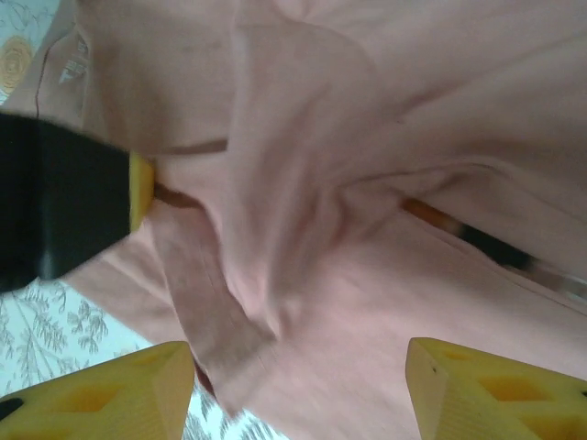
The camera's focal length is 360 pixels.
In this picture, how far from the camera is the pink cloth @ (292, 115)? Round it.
17 cm
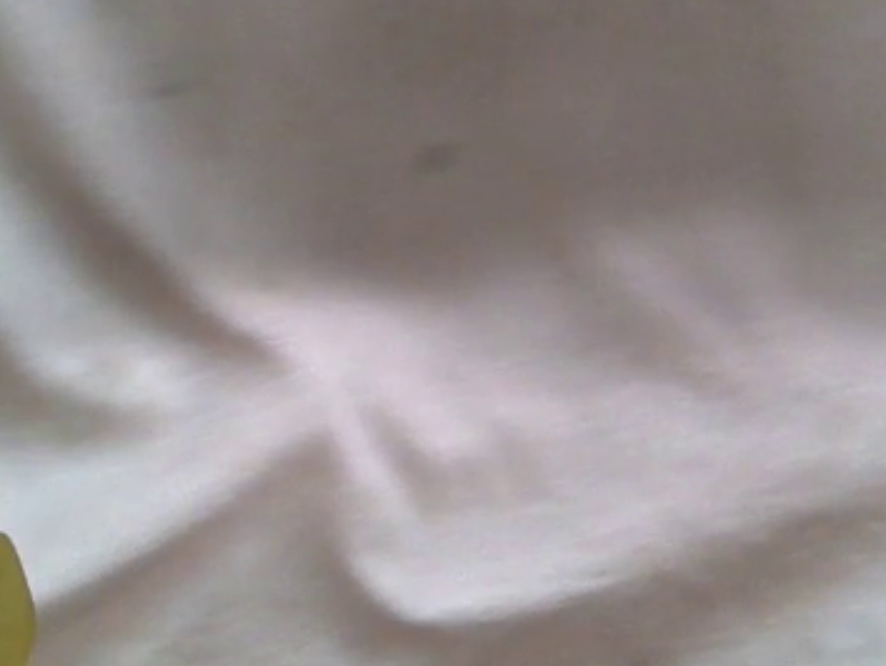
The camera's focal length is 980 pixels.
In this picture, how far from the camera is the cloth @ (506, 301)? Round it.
15 cm
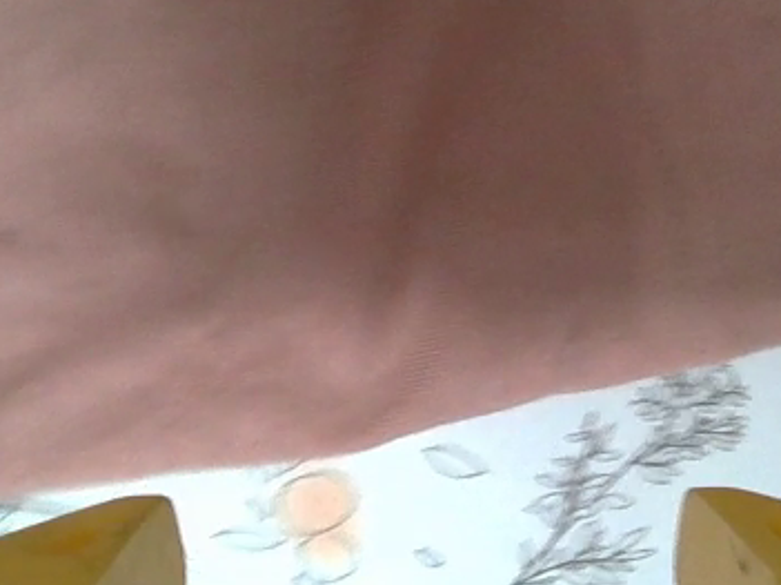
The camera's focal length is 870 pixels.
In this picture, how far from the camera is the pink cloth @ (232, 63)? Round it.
13 cm
